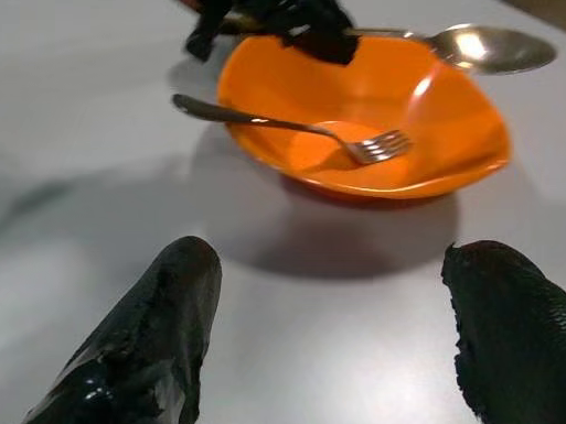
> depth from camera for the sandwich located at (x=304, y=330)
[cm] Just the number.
Not visible.
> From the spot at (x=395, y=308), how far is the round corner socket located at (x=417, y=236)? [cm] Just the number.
No round corner socket visible.
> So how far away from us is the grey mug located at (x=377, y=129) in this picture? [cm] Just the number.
Not found.
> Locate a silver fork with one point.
(x=364, y=151)
